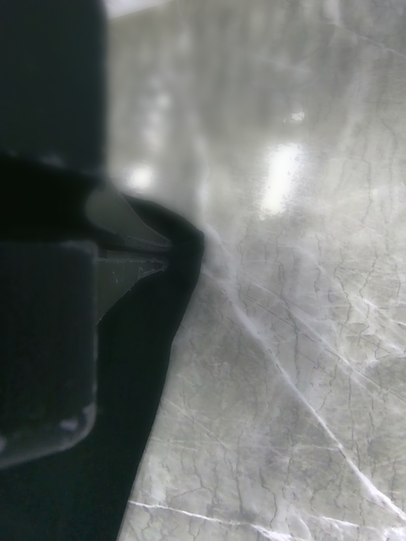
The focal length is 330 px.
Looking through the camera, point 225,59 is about 15.0cm away.
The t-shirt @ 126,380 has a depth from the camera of 17.3cm.
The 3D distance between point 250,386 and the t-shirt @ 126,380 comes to 6.5cm.
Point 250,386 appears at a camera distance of 15.9cm.
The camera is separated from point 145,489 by 17.5cm.
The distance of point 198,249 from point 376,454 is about 12.5cm.
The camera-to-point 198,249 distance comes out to 15.8cm.
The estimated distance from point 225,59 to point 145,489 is 21.9cm.
